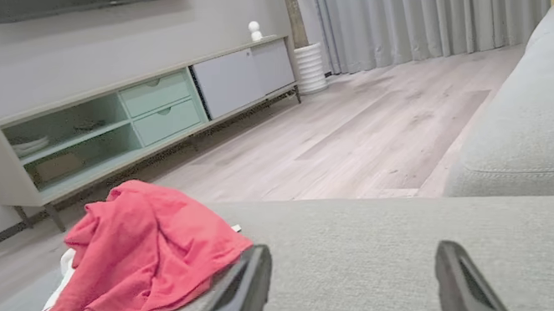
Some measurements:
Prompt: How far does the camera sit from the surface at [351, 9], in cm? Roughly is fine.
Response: Roughly 379cm

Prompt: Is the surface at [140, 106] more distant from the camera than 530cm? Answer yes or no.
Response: No

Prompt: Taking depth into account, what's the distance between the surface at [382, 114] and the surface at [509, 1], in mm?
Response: Roughly 1662mm

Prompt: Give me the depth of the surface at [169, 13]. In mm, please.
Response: Roughly 2798mm

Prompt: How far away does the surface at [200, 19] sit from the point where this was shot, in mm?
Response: Roughly 2971mm

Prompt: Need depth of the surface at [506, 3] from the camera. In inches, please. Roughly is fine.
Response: Roughly 120in

